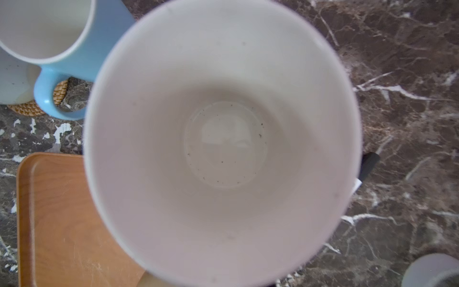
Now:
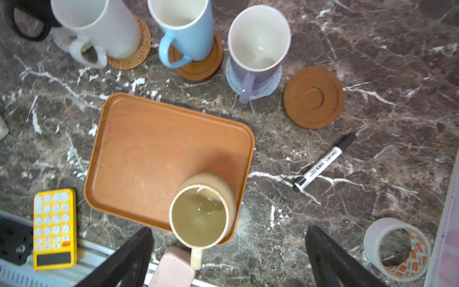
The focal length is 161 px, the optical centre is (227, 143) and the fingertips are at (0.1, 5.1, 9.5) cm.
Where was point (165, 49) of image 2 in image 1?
[46, 98]
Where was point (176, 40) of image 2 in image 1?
[65, 74]
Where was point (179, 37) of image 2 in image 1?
[69, 69]
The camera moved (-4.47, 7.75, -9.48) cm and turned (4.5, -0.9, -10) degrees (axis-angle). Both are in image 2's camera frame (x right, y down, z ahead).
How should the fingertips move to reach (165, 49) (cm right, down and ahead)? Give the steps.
In image 1: (46, 98)
Lens distortion: small
With the camera's turn undone = (46, 98) rotated by (-4.5, 0.9, 10) degrees = (65, 83)
Disparity in x = 65 - 165 = -100 px
Pixels from centre = 65 - 227 = -162 px
Depth = (focal length * move right - pixels from centre * move ahead) / disparity = (161 * (-4.47) - (-162) * (-9.48)) / (-100) = (-719.67 - 1535.76) / (-100) = -2255.43 / (-100) = 22.6 cm
Right of the camera ≈ -8.7 cm
Down from the camera ≈ -12.3 cm
From the fingertips = (right, down, depth) - fingertips = (-8.7, -12.3, 22.6) - (0.1, 5.1, 9.5) = (-8.8, -17.4, 13.1) cm
If I closed now, would that point be between the fingertips? no
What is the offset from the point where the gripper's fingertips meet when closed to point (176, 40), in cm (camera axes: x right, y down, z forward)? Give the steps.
In image 1: (65, 74)
Lens distortion: small
With the camera's turn undone = (65, 74) rotated by (-4.5, 0.9, 10) degrees = (88, 64)
Disparity in x = 88 - 176 = -88 px
Pixels from centre = 88 - 227 = -139 px
Depth = (focal length * move right - pixels from centre * move ahead) / disparity = (161 * (-4.47) - (-139) * (-9.48)) / (-88) = (-719.67 - 1317.72) / (-88) = -2037.39 / (-88) = 23.2 cm
Right of the camera ≈ -7.4 cm
Down from the camera ≈ -14.0 cm
From the fingertips = (right, down, depth) - fingertips = (-7.4, -14.0, 23.2) - (0.1, 5.1, 9.5) = (-7.5, -19.1, 13.7) cm
If I closed now, would that point be between the fingertips? no
